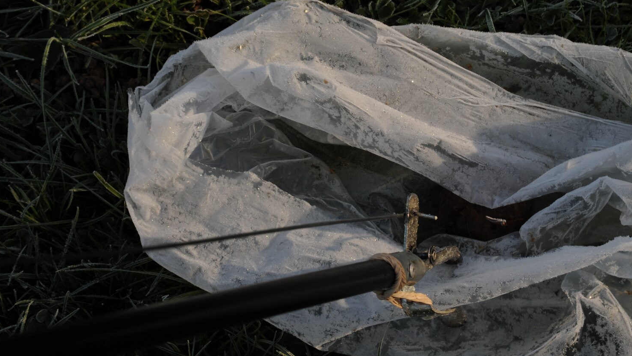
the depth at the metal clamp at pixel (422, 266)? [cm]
49.9 centimetres.
